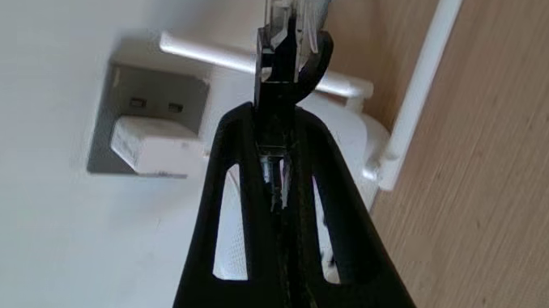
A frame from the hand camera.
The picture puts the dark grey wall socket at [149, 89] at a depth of 39 centimeters.
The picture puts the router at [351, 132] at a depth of 40 centimeters.
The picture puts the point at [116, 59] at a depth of 38 centimeters.
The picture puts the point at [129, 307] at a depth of 48 centimeters.
